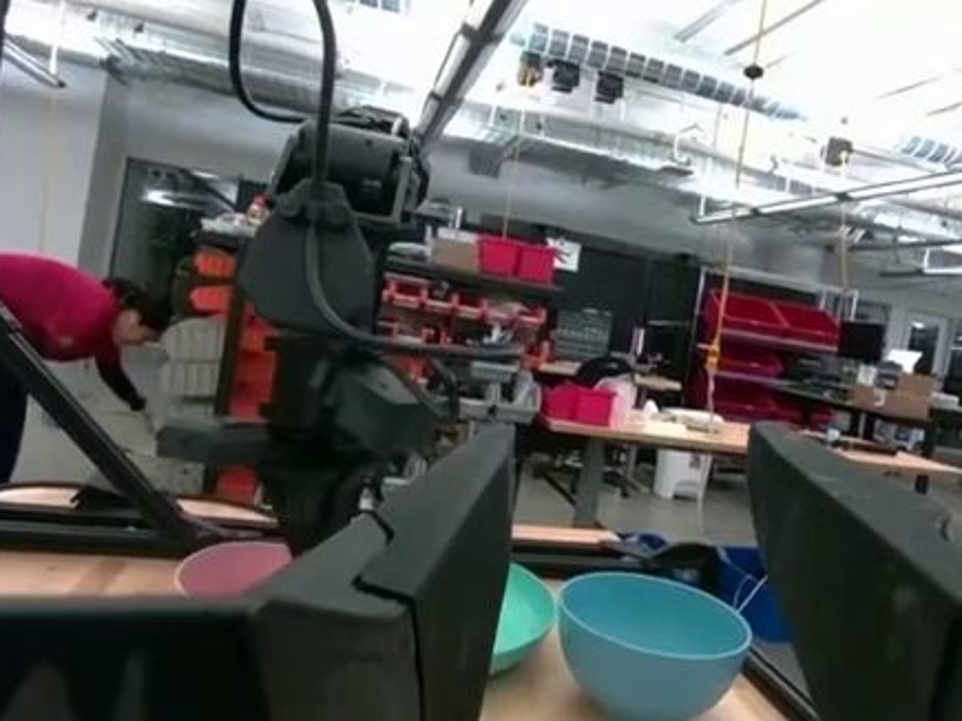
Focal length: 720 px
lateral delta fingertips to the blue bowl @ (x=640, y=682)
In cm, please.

right by 4.6

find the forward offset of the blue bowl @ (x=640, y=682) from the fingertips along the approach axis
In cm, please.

27.7

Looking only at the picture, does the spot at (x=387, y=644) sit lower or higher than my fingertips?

lower

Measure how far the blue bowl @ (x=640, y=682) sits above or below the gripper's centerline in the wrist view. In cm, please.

down by 34.4

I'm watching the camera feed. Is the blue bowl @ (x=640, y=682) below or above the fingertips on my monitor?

below

